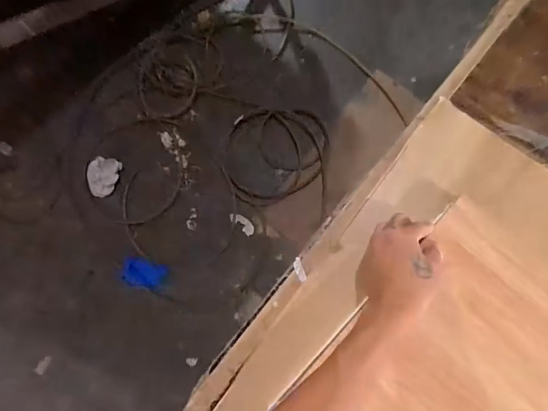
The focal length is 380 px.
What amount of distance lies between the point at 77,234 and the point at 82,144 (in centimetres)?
34.2

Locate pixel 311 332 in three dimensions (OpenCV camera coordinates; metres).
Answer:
(0.046, 0.153, 0.451)

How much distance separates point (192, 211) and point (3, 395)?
2.899ft

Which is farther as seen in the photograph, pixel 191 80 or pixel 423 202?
pixel 191 80

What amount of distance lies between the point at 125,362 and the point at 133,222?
48.2 centimetres

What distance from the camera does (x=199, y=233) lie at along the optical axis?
1.360 m

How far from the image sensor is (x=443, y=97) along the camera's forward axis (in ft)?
1.599

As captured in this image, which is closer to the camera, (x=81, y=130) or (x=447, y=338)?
(x=447, y=338)

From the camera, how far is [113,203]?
4.443ft

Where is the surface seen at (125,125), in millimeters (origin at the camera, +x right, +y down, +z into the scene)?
(-540, -290, 1390)

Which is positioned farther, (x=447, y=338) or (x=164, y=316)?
(x=164, y=316)

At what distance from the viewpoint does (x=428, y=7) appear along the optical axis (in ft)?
4.643

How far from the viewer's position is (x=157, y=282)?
1.374 meters

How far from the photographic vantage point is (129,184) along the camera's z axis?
1355 mm

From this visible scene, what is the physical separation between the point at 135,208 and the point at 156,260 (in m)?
0.198

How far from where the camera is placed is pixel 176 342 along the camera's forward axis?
4.393ft

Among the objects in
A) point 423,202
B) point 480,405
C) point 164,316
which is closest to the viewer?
point 480,405

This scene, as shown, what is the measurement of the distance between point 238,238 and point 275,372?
2.997 ft

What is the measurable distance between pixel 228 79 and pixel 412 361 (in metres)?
1.234

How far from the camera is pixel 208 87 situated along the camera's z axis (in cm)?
139.9

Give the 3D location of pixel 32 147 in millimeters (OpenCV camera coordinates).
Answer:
(-874, -211, 1401)

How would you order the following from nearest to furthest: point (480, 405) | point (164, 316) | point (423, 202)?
point (480, 405)
point (423, 202)
point (164, 316)

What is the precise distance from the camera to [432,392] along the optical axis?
1.339 feet
